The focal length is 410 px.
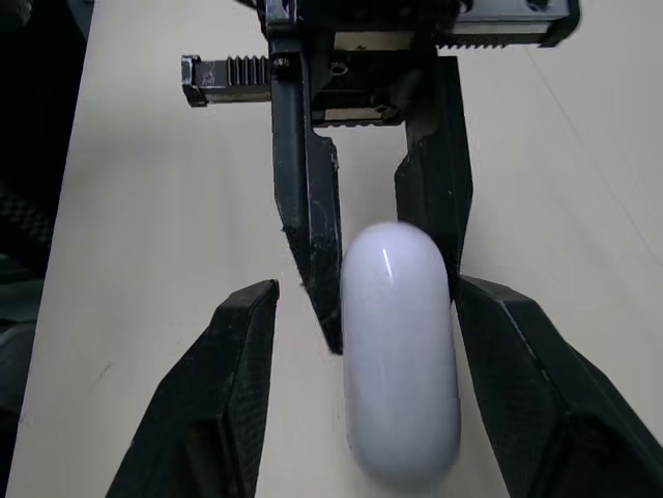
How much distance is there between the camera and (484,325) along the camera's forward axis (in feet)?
0.266

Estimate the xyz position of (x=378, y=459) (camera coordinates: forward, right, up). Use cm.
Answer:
(7.5, 0.8, -3.9)

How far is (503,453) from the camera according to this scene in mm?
73

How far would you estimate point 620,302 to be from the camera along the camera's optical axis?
0.741 feet

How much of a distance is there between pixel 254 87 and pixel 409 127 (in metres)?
0.051

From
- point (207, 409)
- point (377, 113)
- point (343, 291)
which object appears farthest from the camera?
point (377, 113)

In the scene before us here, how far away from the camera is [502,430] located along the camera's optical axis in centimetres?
7.3

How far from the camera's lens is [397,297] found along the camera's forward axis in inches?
3.15

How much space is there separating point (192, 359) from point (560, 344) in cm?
6.2

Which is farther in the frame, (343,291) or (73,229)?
(73,229)

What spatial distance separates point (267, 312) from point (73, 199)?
0.245m

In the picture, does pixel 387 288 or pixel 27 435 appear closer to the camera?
pixel 387 288

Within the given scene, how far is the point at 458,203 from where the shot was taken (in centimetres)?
10.3

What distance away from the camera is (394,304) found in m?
0.080

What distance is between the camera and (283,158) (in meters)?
0.101

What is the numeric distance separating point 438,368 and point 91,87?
0.346 metres

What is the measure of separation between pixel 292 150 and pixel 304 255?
2.7 cm

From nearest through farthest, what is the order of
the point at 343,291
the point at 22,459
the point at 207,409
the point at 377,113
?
the point at 207,409 → the point at 343,291 → the point at 377,113 → the point at 22,459

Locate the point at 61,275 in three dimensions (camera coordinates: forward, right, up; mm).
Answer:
(243, -166, -15)

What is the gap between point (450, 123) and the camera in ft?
0.353

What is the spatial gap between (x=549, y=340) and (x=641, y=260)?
0.226 metres

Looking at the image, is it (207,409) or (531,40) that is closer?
(207,409)

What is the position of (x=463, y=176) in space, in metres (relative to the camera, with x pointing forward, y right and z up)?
(0.104, 0.033, 0.019)
